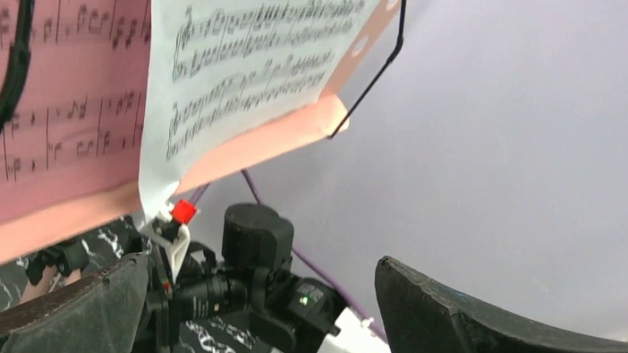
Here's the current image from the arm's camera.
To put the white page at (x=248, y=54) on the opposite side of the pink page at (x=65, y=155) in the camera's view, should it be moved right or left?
left

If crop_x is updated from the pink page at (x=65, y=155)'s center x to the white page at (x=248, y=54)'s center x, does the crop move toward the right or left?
right

